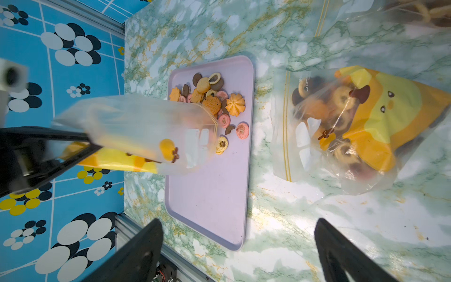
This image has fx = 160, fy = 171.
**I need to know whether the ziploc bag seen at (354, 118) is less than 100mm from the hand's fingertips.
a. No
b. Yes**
a.

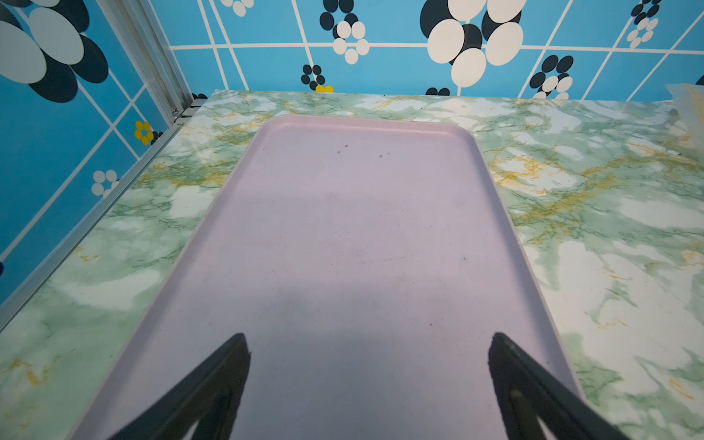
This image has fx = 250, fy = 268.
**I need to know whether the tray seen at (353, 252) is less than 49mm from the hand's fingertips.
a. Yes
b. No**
b.

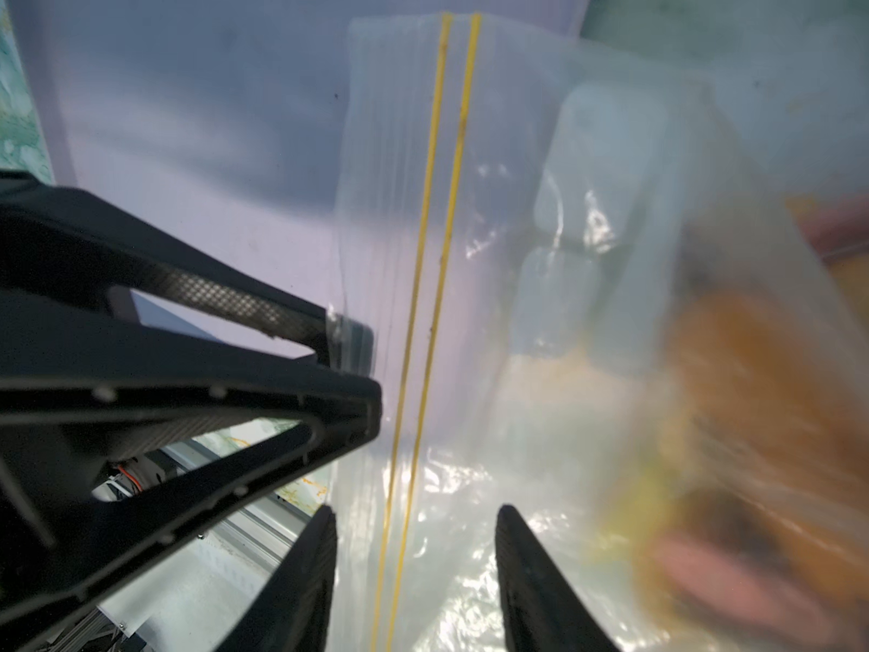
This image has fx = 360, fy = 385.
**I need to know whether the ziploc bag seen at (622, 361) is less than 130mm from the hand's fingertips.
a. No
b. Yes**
b.

